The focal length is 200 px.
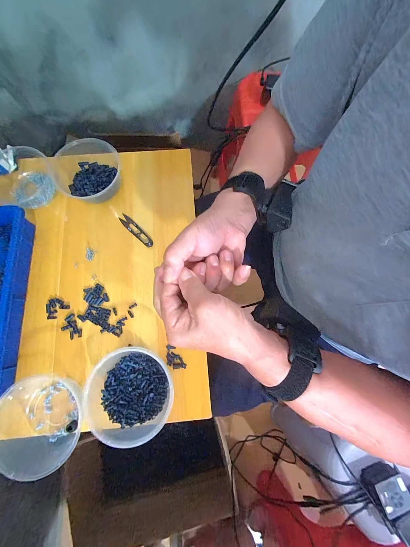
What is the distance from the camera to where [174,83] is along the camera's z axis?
2.302 feet

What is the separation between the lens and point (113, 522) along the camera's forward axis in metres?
0.610

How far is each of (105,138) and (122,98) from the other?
167mm

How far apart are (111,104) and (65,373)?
90.5cm

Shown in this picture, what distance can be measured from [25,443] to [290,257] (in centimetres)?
54.6

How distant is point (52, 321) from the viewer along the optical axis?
399mm

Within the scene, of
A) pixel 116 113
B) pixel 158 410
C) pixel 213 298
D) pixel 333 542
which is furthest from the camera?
pixel 116 113

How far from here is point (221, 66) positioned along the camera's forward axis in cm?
67.7

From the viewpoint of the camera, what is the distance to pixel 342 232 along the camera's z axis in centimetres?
22.0

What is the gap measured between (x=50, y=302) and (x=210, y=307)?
0.381m

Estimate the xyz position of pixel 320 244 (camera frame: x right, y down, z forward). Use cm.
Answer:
(14.5, -3.6, 25.2)

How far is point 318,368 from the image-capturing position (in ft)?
0.659

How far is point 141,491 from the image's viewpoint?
0.688m

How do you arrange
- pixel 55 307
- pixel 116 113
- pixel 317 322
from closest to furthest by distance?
pixel 317 322 < pixel 55 307 < pixel 116 113

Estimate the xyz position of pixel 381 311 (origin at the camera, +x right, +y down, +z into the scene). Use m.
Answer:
(0.174, 0.037, 0.197)

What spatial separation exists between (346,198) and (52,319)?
0.517 m

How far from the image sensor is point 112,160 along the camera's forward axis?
0.450m

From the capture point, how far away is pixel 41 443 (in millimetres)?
347

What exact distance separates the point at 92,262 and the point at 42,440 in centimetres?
32.8

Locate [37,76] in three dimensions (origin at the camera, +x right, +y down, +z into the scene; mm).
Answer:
(-495, -584, 593)

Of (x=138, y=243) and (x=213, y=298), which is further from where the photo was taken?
(x=138, y=243)

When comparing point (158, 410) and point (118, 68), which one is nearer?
point (158, 410)

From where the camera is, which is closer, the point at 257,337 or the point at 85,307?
the point at 257,337
